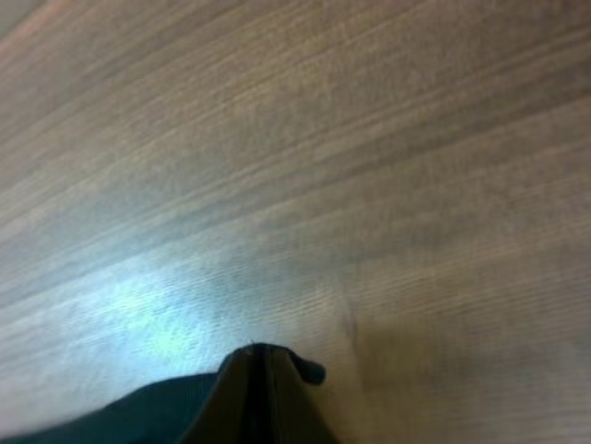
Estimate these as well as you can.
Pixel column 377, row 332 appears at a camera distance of 7 inches.
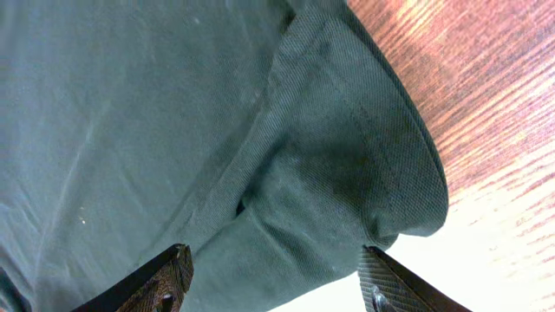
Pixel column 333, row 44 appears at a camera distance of 4 inches.
